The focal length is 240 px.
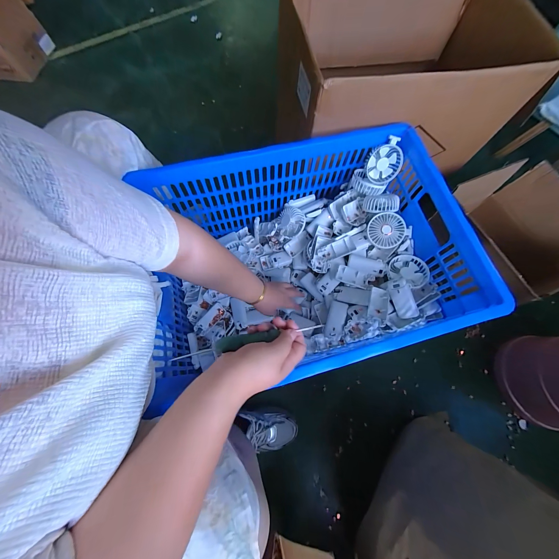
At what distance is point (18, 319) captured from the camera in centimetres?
18.1

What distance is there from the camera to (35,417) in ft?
0.574

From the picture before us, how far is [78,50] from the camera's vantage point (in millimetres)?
1085

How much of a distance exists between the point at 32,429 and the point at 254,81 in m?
1.371

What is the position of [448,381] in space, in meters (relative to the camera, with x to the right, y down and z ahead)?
(0.504, 0.305, 0.721)

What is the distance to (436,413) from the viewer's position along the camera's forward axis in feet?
2.244

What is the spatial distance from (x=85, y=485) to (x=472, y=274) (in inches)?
24.47

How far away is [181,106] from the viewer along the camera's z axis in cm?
103.9

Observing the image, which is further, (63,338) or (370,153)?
(370,153)

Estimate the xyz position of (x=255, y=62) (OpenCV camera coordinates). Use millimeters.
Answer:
(-110, -1004, 1122)

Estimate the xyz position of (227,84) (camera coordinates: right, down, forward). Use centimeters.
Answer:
(-23.4, -88.1, 109.6)

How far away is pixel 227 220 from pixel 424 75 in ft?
1.780

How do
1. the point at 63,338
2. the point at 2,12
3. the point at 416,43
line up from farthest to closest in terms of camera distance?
the point at 2,12
the point at 416,43
the point at 63,338

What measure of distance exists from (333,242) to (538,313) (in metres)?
0.658

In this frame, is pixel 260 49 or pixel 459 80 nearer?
pixel 459 80

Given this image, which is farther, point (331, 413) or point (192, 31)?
point (192, 31)

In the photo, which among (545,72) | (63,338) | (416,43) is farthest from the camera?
(416,43)

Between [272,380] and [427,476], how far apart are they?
1.600ft

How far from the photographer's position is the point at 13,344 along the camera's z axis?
181 millimetres

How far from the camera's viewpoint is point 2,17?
94.1 centimetres

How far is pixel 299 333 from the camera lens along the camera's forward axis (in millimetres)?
330

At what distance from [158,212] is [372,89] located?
0.491m

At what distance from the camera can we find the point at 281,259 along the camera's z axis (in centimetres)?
71.0
